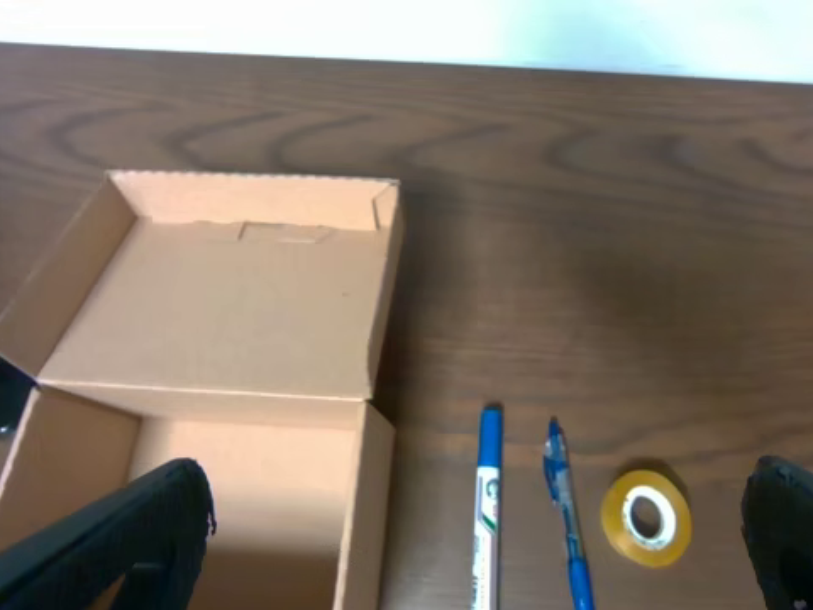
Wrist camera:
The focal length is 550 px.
For the TCP to aim directly at the yellow tape roll at <656, 549>, the required in-plane correction is 114 mm to the right and 213 mm down.
The off-center distance of the marker at <490, 439> from the gripper centerline is 10 mm to the right.
The along-axis distance from the fingertips to the yellow tape roll at <656, 549> works out to 177 mm.
The Euclidean distance from the gripper fingertips to the box at <190, 324> is 292 mm.
Measured along the approach axis, the fingertips are short of the marker at <490, 439> by 231 mm.
Compared with the fingertips, the blue pen at <558, 475> sits off to the side by 56 mm to the right.
